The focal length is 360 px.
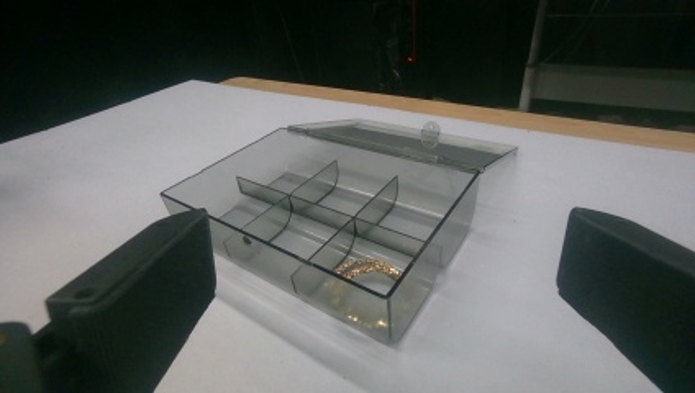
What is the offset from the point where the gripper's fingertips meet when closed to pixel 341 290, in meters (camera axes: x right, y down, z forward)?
(-0.011, 0.039, 0.059)

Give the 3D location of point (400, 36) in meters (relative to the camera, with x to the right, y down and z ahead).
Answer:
(0.303, -0.903, 2.008)

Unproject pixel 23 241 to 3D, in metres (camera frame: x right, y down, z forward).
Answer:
(-0.266, 0.037, 0.291)

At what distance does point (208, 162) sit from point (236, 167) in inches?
4.22

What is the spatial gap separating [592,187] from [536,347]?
0.565 feet

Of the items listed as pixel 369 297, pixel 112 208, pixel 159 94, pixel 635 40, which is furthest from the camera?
pixel 635 40

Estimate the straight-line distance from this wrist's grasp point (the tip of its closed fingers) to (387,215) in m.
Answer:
0.161

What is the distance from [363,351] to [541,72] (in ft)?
5.601

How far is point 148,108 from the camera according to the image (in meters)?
0.571

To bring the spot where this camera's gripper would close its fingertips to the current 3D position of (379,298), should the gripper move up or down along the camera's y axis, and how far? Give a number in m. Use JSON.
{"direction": "down", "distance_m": 0.038}

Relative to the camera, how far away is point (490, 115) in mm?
451

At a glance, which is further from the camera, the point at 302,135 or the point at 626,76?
the point at 626,76

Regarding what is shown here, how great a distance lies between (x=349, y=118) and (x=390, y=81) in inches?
66.27

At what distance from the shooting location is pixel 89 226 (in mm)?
301

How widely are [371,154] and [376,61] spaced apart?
165.9 cm

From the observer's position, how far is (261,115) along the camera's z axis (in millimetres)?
495

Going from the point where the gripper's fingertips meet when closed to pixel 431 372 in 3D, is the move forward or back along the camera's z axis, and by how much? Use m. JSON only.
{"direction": "forward", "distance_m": 0.058}

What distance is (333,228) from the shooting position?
0.256 metres

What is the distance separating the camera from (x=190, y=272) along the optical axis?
7.4 centimetres

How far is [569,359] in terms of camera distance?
0.554 ft

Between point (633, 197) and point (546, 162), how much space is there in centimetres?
7.1

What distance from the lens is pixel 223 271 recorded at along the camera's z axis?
0.794ft

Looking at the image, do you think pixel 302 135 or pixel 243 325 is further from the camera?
pixel 302 135

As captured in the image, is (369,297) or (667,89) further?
(667,89)

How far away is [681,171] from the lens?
0.961 feet

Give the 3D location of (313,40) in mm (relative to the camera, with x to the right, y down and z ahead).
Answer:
(-167, -788, 1791)

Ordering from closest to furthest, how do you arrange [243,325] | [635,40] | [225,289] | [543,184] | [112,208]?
[243,325] < [225,289] < [543,184] < [112,208] < [635,40]
